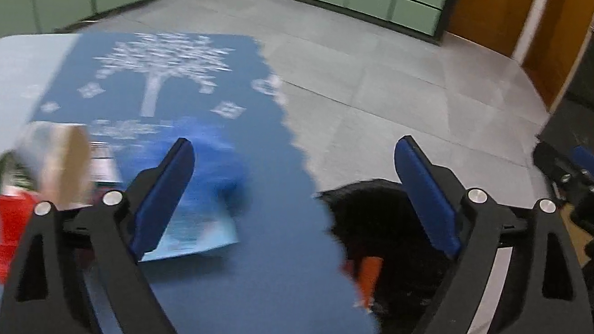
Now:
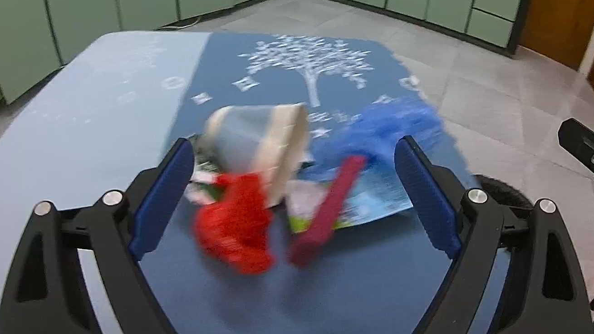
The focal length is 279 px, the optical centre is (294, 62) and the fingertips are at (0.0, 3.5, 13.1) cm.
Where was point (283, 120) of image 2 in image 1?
[59, 140]
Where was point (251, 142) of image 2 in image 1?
[40, 162]
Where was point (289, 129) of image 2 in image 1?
[63, 152]
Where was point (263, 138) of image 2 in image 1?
[45, 159]
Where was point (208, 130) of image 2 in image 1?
[20, 145]
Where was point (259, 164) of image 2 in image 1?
[43, 186]
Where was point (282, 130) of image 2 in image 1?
[57, 153]
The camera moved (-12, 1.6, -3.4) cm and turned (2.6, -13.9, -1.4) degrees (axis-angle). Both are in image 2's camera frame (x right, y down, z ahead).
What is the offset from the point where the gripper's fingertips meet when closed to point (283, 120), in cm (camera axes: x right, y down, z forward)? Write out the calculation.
Same point in image 1: (59, 140)
Lens distortion: too large to triangulate
Depth by eye ≈ 20.4 cm
Right of the camera = (x - centre x) * depth / focal length = (283 - 294) * 20.4 / 279 = -0.8 cm
Down from the camera = (y - centre y) * depth / focal length = (120 - 62) * 20.4 / 279 = 4.2 cm
Offset = (right, down, depth) - fingertips = (-0.8, 4.2, 20.4) - (0.0, 3.5, 13.1) = (-0.8, 0.7, 7.3) cm
Between the fingers? no
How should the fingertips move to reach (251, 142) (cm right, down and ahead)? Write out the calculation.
Same point in image 1: (40, 162)
Lens distortion: too large to triangulate
Depth by eye ≈ 20.4 cm
Right of the camera ≈ -3.3 cm
Down from the camera ≈ 6.1 cm
Offset = (right, down, depth) - fingertips = (-3.3, 6.1, 20.4) - (0.0, 3.5, 13.1) = (-3.3, 2.6, 7.3) cm
Between the fingers? no
